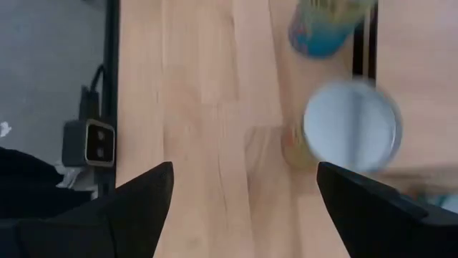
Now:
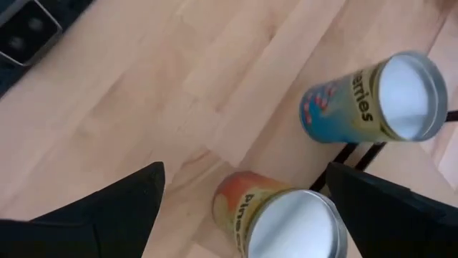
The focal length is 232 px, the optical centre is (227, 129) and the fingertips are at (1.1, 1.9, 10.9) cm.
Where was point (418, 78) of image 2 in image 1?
out of view
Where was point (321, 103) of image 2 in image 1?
[301, 30]
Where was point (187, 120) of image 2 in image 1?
[223, 121]
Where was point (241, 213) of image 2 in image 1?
[298, 141]
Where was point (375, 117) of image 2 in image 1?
[336, 2]
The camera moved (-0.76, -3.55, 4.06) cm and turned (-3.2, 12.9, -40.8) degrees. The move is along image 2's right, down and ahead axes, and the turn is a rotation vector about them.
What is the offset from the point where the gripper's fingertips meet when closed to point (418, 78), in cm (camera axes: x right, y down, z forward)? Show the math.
Match in image 1: out of view, so can't triangulate
Depth by eye ≈ 17.5 cm
Right of the camera ≈ 14.6 cm
Down from the camera ≈ -3.9 cm
From the fingertips = (right, down, depth) - fingertips = (14.6, -3.9, 17.5) - (1.1, 1.9, 10.9) = (13.5, -5.8, 6.6) cm
If I closed now, would that point be between the fingertips? no
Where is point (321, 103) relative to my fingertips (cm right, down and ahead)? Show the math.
Match in image 1: (301, 30)
Lens distortion: small
Corrected for the turn = (301, 30) rotated by (3.2, -12.9, 40.8) degrees = (299, 75)
Parallax in y = 75 - 103 = -28 px
Pixels from centre = 75 - 129 = -54 px
Depth = (focal length * move down - pixels from centre * move ahead) / parallax = (232 * (-3.55) - (-54) * 4.06) / (-28) = (-823.6 - (-219.24)) / (-28) = -604.36 / (-28) = 21.6 cm
Right of the camera = (x - centre x) * depth / focal length = (321 - 227) * 21.6 / 232 = 8.8 cm
Down from the camera = (y - centre y) * depth / focal length = (103 - 129) * 21.6 / 232 = -2.4 cm
From the fingertips = (right, down, depth) - fingertips = (8.8, -2.4, 21.6) - (1.1, 1.9, 10.9) = (7.7, -4.3, 10.7) cm
If I closed now, would that point be between the fingertips? no
